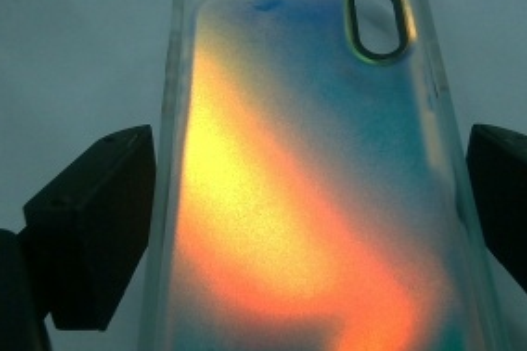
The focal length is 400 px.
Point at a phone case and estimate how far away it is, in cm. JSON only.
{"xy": [318, 275], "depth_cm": 8.0}
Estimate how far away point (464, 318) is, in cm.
7.5
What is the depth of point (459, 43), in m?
0.130
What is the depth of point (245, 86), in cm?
9.9
